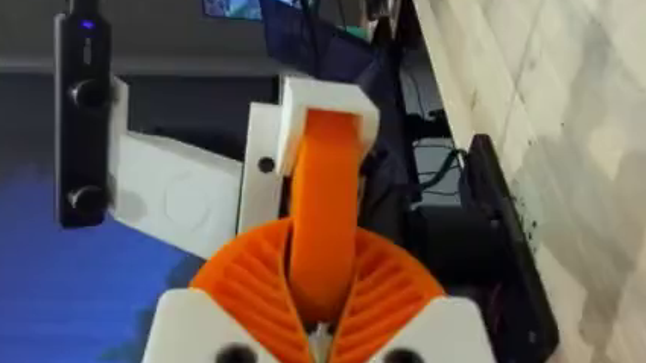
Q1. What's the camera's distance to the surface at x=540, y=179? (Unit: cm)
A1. 38.1

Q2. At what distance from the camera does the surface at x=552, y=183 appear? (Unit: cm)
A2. 36.3

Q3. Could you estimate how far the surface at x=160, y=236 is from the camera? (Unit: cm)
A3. 30.5

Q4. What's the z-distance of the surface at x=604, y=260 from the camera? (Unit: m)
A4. 0.302

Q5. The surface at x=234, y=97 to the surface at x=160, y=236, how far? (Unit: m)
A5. 2.388

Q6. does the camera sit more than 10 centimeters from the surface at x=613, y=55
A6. yes

